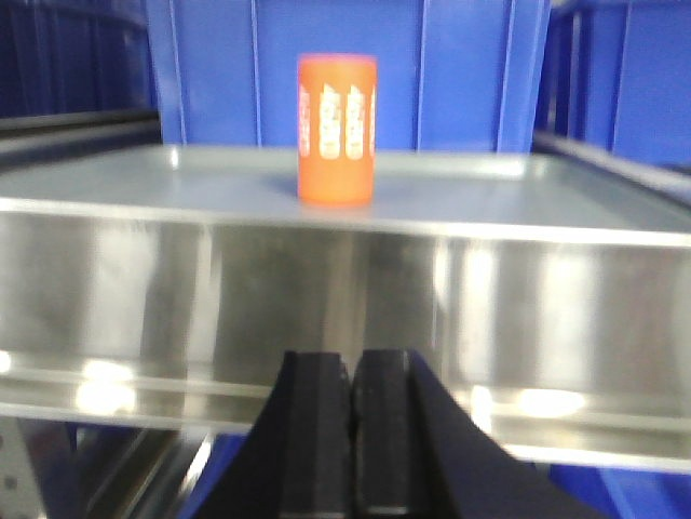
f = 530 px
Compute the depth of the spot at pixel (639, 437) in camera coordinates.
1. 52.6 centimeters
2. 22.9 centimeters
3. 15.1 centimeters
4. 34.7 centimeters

2.

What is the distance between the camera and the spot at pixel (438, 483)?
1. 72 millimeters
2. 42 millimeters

1.

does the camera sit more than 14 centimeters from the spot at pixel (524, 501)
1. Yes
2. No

2.

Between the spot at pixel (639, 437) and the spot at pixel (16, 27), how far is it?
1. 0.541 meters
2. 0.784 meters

2.

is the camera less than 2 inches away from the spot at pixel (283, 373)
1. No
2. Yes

1.

